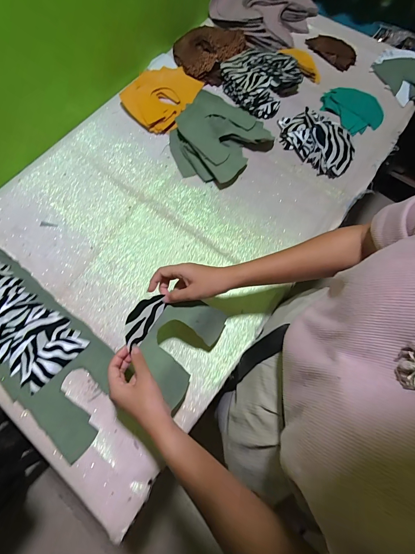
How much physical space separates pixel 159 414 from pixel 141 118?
607 millimetres

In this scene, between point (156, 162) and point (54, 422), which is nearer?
point (54, 422)

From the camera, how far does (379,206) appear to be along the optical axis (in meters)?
1.26

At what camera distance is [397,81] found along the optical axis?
2.265 feet

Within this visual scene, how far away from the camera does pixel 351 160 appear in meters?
0.63

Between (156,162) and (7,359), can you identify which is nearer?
(7,359)

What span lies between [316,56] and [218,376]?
0.81m

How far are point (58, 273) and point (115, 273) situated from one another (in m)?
0.11

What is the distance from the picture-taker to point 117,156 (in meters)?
0.63

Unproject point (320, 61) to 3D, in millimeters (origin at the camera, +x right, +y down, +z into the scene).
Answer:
(289, -555, 701)

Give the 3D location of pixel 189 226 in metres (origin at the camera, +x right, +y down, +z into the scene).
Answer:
(-0.039, -0.107, 0.590)

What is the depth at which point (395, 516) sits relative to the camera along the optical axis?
0.564ft

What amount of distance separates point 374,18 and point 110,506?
1632 millimetres

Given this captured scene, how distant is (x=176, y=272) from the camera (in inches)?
17.38

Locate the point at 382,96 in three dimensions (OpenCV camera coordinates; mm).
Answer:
(434, -451, 694)

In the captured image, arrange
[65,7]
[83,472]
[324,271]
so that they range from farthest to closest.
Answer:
[65,7], [83,472], [324,271]

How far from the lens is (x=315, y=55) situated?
28.02 inches

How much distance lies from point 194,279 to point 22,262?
36.4 centimetres

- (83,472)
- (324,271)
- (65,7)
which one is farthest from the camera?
(65,7)

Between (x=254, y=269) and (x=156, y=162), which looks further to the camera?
(x=156, y=162)

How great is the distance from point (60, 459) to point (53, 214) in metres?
0.43

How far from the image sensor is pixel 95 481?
46.0cm

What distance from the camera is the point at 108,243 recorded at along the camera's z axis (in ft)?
1.90
